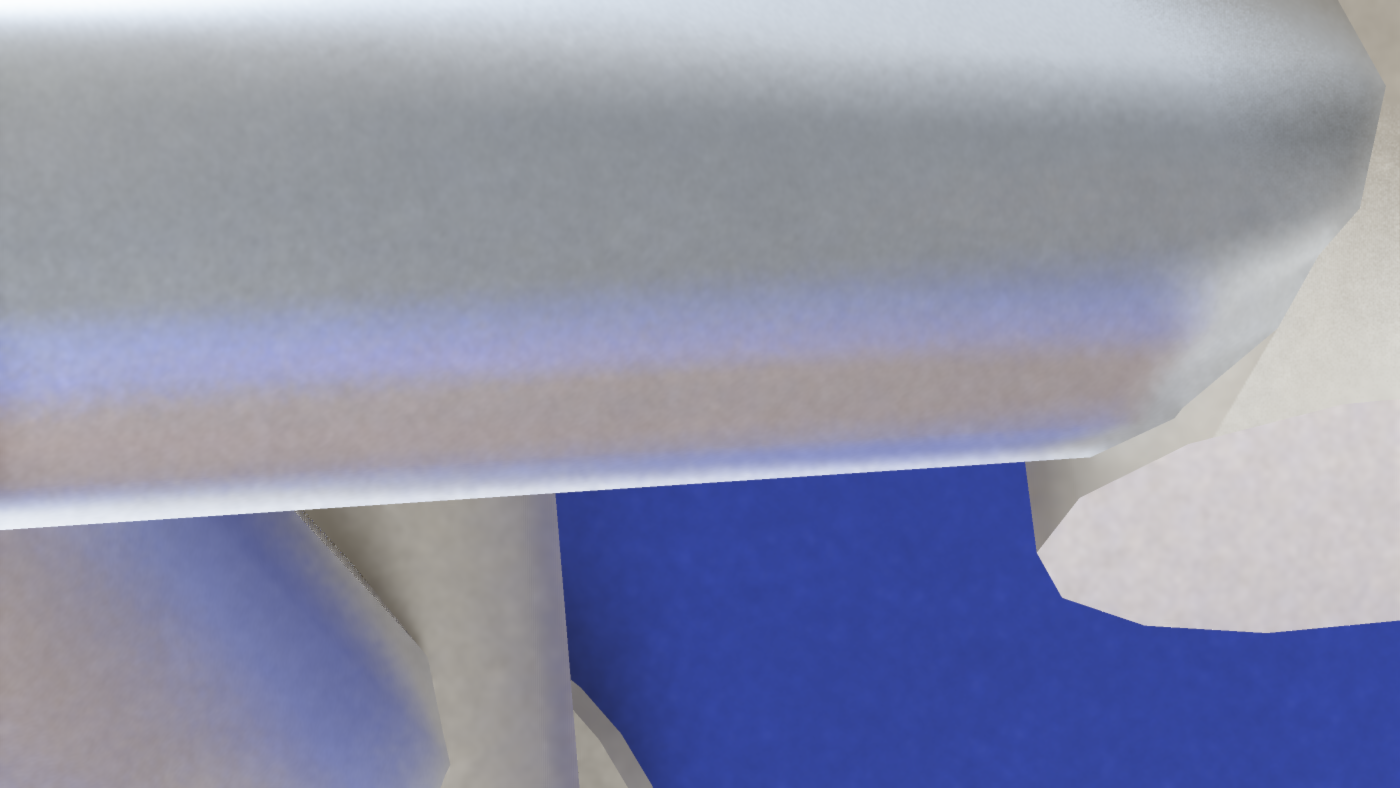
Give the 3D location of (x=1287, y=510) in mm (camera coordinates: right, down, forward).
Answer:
(75, 15, 509)

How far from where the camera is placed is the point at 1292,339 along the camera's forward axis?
481mm

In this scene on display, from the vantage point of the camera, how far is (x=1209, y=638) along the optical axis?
0.680 m

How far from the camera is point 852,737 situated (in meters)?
0.675

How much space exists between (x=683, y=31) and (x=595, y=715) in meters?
0.245

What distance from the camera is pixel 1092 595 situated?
21.00 inches

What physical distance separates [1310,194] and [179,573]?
14.4cm

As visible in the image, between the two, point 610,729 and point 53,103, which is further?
point 610,729

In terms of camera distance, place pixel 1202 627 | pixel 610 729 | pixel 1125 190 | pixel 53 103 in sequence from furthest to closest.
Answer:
pixel 610 729 → pixel 1202 627 → pixel 1125 190 → pixel 53 103

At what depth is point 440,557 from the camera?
55.0 centimetres

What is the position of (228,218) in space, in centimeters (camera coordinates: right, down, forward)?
(-4.4, -1.6, 37.2)

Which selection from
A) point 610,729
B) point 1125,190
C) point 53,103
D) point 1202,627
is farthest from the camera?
point 610,729

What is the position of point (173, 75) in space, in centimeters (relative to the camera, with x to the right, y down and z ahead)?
(-4.9, -3.0, 36.9)

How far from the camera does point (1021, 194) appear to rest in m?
0.445

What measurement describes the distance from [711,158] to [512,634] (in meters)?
0.157

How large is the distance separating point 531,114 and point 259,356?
3.9cm

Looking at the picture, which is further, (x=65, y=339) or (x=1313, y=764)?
(x=1313, y=764)

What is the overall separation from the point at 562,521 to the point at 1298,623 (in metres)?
0.175

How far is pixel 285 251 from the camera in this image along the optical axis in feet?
1.239

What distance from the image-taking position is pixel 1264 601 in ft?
1.780

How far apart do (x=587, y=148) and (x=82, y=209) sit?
61mm

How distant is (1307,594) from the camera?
0.541m

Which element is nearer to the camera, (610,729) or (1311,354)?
(1311,354)
